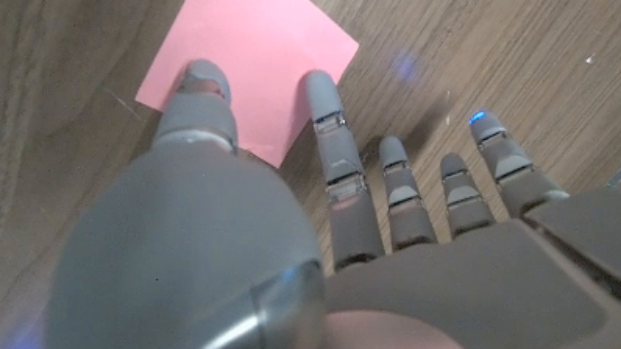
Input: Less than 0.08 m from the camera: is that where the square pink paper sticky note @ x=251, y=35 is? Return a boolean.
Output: false
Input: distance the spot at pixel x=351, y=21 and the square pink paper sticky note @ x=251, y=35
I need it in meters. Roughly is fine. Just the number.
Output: 0.05
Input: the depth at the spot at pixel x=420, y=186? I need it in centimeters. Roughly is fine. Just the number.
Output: 25
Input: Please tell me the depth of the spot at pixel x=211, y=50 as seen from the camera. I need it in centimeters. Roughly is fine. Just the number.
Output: 16
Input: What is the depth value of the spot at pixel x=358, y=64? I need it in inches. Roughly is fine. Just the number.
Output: 7
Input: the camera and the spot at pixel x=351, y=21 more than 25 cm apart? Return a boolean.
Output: false
